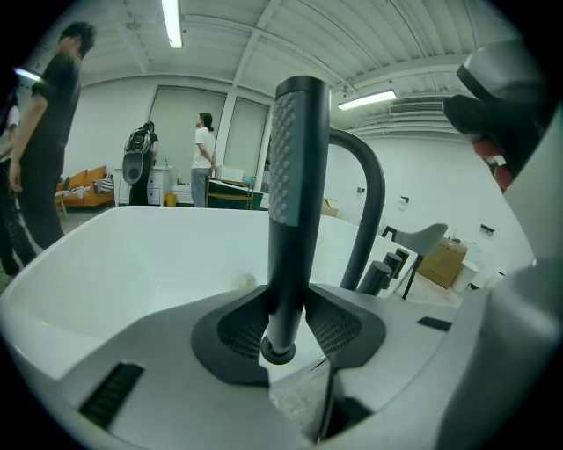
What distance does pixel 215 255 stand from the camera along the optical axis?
0.674 meters

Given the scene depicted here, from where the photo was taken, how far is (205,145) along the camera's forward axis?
4.431 ft

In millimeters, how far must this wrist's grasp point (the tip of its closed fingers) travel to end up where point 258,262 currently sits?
735

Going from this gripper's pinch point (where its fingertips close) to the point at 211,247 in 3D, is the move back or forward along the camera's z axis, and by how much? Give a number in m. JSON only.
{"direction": "forward", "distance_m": 0.555}

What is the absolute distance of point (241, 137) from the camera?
8.615 feet

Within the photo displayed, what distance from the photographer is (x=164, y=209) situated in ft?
1.781

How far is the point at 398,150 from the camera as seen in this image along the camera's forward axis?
221.7 centimetres

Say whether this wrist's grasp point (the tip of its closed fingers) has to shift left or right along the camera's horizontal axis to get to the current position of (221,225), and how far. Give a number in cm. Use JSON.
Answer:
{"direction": "left", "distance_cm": 34.9}

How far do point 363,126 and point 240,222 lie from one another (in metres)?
3.992

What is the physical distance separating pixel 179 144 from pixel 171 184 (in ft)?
2.702

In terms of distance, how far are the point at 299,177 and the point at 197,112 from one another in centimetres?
341.5

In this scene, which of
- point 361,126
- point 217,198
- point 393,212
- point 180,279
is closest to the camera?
point 180,279

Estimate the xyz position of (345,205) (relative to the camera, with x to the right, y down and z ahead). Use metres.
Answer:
(1.794, -0.516, 3.581)

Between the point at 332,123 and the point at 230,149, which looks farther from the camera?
the point at 332,123

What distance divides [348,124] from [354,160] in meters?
1.063

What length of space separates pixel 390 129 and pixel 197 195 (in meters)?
3.846

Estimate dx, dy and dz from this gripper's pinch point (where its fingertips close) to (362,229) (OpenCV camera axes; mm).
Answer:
(92, -45, 42)

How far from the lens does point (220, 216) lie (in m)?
0.697

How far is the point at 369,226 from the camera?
0.146m

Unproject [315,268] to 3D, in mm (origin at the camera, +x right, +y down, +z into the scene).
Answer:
(263, 368, 1023)

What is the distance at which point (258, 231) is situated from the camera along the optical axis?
2.649 feet

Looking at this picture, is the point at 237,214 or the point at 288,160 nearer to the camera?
the point at 288,160

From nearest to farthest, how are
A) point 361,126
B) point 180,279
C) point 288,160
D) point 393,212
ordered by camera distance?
point 288,160 < point 180,279 < point 393,212 < point 361,126

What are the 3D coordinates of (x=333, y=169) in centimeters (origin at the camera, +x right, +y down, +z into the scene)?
(161.3, -170.9, 386.8)

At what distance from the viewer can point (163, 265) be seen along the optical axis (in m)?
0.520

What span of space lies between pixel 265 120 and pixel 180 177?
2.307 m
